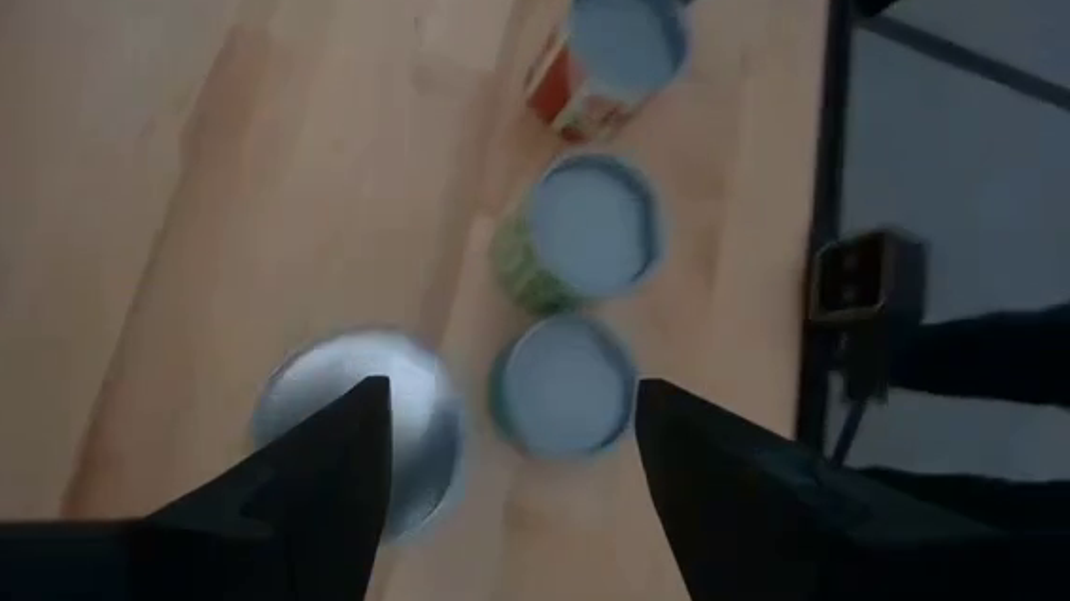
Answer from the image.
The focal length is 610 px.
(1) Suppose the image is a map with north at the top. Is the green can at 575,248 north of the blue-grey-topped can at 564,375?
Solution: yes
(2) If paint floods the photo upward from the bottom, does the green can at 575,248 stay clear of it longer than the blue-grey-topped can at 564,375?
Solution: yes
